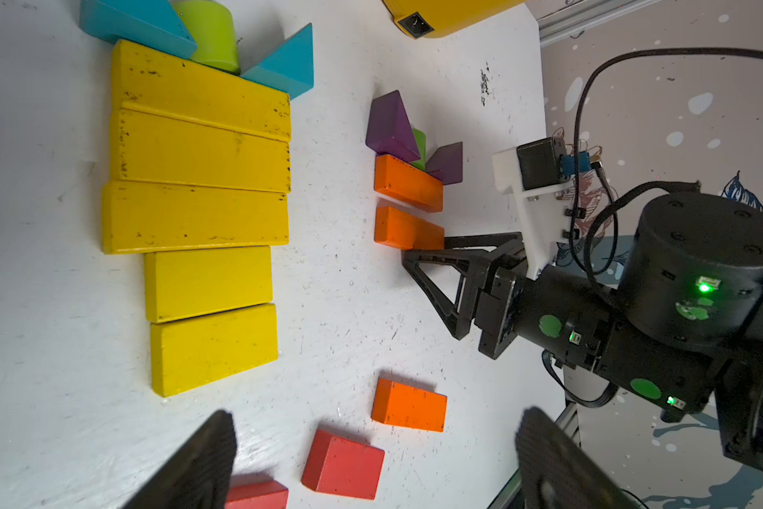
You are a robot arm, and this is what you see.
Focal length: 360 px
Along the gripper's forward direction, how far do the fingertips have left to the teal block at (126,8)? Give it in centimetres.
Answer:
About 10.8 centimeters.
What's the distance between the gripper's fingertips and the green rounded block at (208,21)? Give it in centimetres.
Answer:
About 19.6 centimeters.
what's the in-plane offset to the teal block at (126,8) from the tool tip's line
Give it in centimetres.
Answer:
Left: 10.3 centimeters, then up: 9.4 centimeters.
